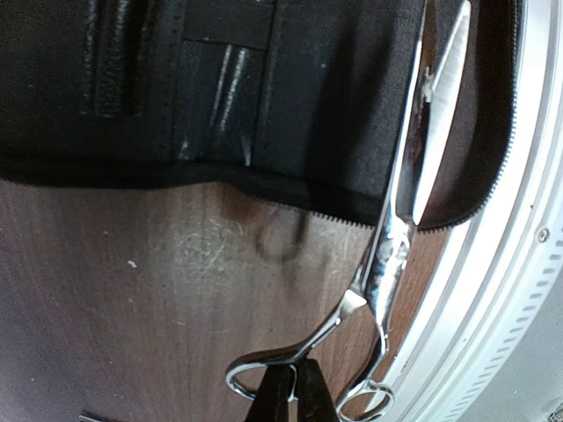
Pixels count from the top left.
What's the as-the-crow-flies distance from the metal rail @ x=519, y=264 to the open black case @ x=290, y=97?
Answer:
17.4 cm.
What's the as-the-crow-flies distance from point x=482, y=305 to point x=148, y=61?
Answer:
22.3 cm.
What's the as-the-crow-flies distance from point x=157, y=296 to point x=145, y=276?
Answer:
1.3 cm.
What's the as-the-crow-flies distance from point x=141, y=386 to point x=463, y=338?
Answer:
23.1 cm.
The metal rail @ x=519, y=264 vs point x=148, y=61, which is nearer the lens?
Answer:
Point x=148, y=61.
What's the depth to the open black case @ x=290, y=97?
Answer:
9.9 cm.
